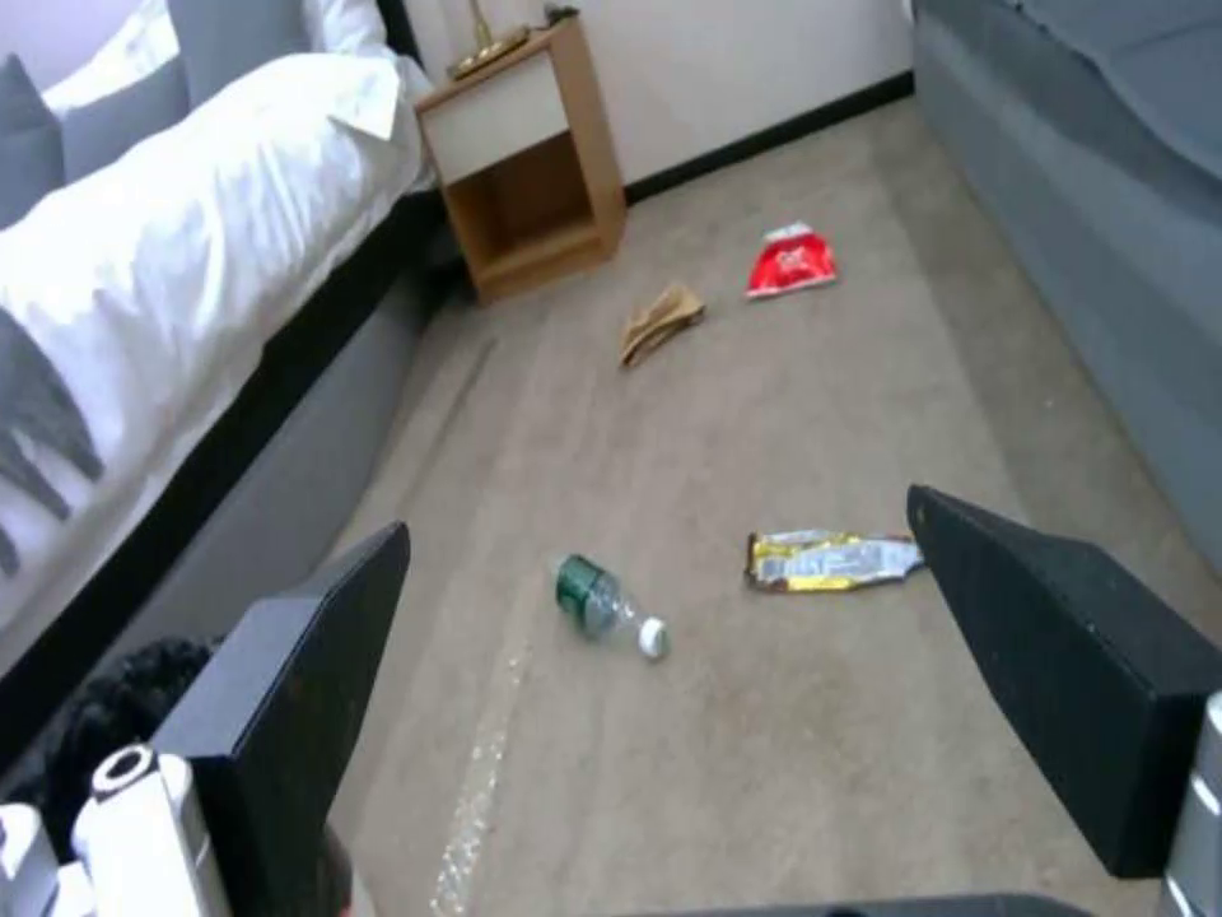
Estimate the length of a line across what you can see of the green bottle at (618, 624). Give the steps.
True size ≈ 15.0 cm
Edge pixels: (558, 567), (656, 659)
Size in the image = sqrt((656 - 558)^2 + (659 - 567)^2) = 134 px
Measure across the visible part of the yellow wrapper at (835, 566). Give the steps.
True size ≈ 6.3 cm
Edge pixels: (835, 533), (835, 591)
Size in the image = 591 - 533 = 58 px
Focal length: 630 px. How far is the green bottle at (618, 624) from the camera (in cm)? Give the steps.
Depth = focal length * true size / size in the image = 630 * 15.0 / 134 = 70.5 cm
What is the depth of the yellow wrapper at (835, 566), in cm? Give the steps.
Depth = focal length * true size / size in the image = 630 * 6.3 / 58 = 68.4 cm
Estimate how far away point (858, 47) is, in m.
1.637
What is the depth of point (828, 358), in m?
0.998
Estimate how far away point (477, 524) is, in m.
1.057
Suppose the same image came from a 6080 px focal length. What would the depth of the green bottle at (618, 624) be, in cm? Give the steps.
Depth = focal length * true size / size in the image = 6080 * 15.0 / 134 = 680.6 cm
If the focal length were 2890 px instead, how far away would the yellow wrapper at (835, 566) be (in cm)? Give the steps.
Depth = focal length * true size / size in the image = 2890 * 6.3 / 58 = 313.9 cm
